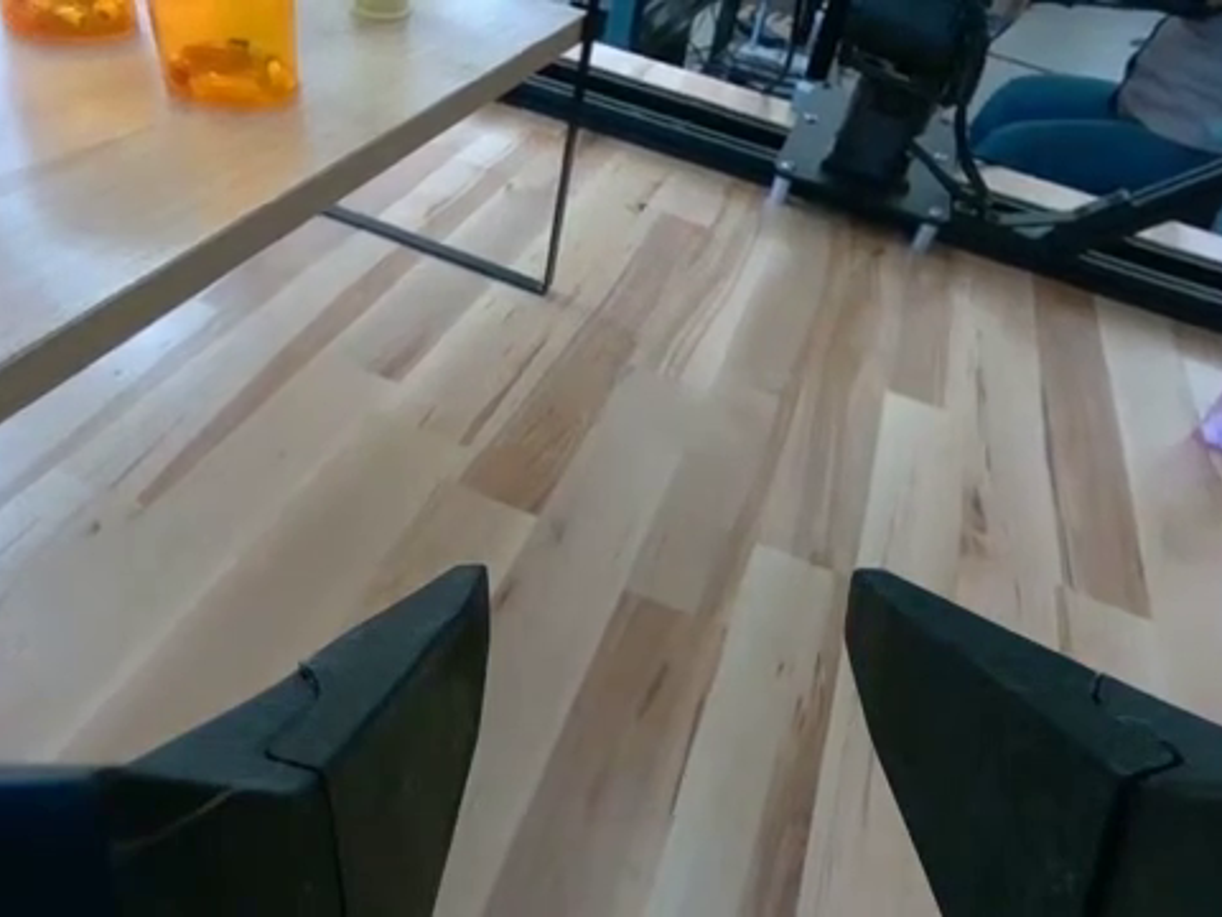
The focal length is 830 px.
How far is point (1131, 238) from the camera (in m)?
0.608
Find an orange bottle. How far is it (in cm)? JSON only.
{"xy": [227, 39], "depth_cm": 23.8}
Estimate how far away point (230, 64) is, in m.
0.241
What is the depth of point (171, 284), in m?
0.189
